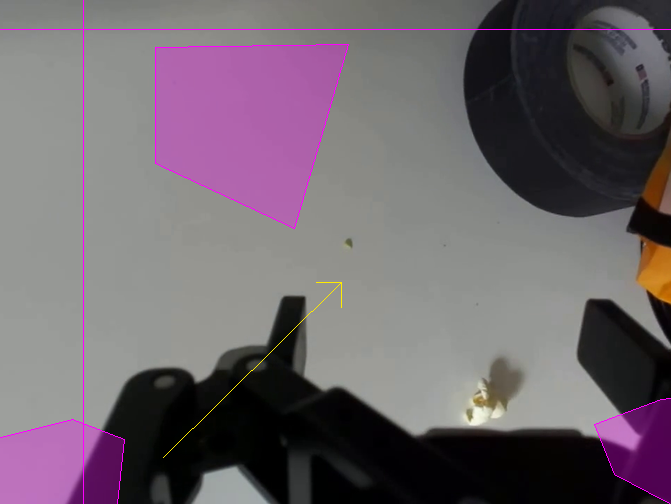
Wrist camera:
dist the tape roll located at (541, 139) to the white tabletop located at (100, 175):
9 inches
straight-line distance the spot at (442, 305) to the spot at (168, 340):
6 inches
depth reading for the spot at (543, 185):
12 inches
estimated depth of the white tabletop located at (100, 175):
10 inches
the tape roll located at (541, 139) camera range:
11 inches
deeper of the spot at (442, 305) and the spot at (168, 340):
the spot at (442, 305)
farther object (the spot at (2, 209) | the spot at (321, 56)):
the spot at (321, 56)
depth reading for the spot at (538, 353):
12 inches
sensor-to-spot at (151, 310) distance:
10 inches
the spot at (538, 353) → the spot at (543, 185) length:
4 inches
